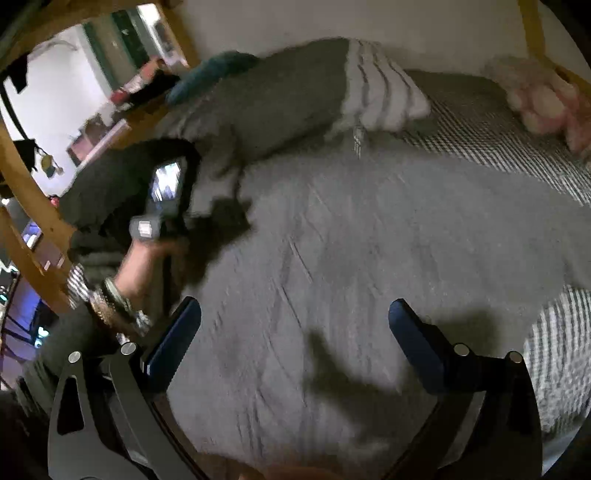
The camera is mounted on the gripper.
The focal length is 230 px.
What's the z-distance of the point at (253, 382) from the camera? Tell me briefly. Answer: In this image, the depth of the point at (253, 382) is roughly 19.5 cm.
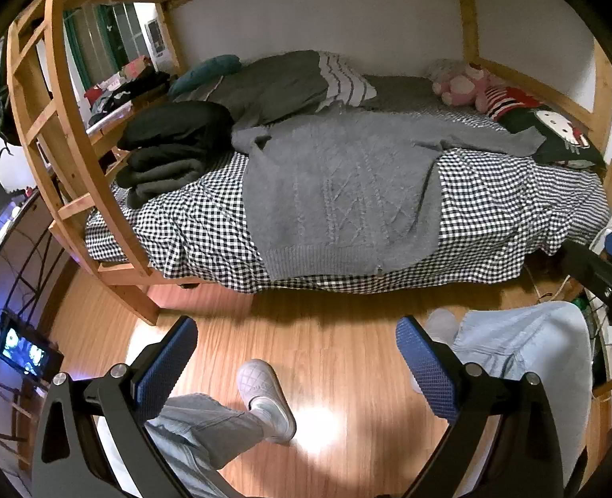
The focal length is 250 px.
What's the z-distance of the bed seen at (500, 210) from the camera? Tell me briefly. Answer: In this image, the depth of the bed seen at (500, 210) is roughly 43.8 cm.
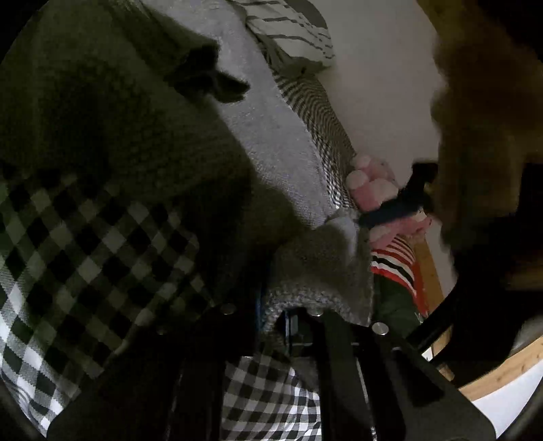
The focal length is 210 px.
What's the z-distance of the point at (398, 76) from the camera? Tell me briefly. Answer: In this image, the depth of the point at (398, 76) is roughly 74.4 cm.
